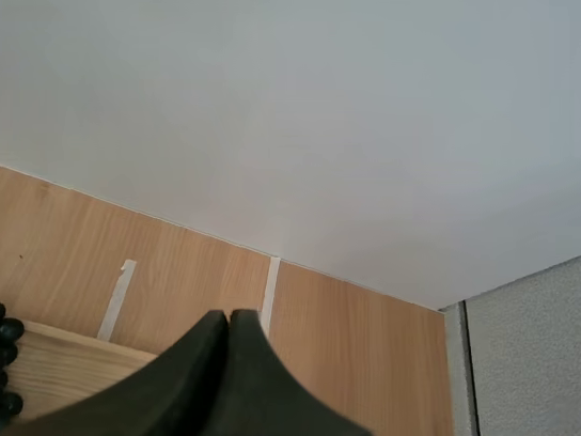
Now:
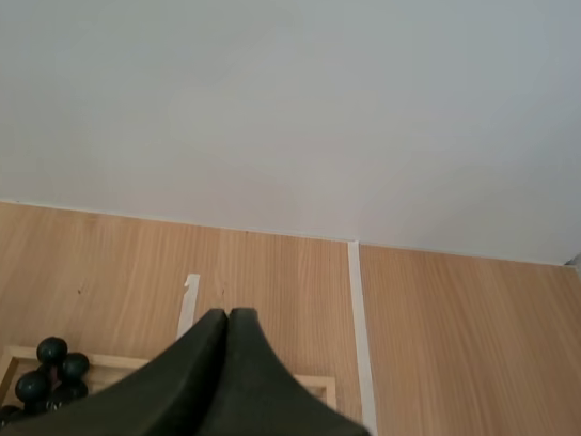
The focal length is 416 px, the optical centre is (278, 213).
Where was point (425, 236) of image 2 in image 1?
[336, 267]
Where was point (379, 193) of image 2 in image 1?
[306, 229]
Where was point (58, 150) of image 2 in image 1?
[27, 126]
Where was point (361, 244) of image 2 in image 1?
[282, 261]
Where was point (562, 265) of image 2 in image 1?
[435, 310]
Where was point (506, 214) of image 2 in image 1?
[402, 266]
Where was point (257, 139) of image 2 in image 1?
[215, 167]
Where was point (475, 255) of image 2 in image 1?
[372, 289]
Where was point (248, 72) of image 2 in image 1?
[221, 120]
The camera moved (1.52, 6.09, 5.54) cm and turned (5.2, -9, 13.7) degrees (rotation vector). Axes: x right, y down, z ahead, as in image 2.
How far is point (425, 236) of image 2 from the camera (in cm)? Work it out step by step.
Match in image 1: (336, 267)
Lens distortion: small
Corrected for the turn = (336, 267) rotated by (-5.2, 9, -13.7) degrees = (422, 284)
Disparity in y = 284 - 236 = 48 px
Pixels from centre = 284 - 213 = 71 px
Depth = (focal length × move down - pixels from centre × move ahead) / disparity = (416 × 6.09 - 71 × 5.54) / 48 = (2533.44 - 393.34) / 48 = 2140.1 / 48 = 44.6 cm
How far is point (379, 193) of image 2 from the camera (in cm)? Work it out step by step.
Match in image 1: (306, 229)
Lens distortion: small
Corrected for the turn = (306, 229) rotated by (-5.2, 9, -13.7) degrees = (380, 252)
Disparity in y = 252 - 193 = 59 px
Pixels from centre = 252 - 213 = 39 px
Depth = (focal length × move down - pixels from centre × move ahead) / disparity = (416 × 6.09 - 39 × 5.54) / 59 = (2533.44 - 216.06) / 59 = 2317.38 / 59 = 39.3 cm
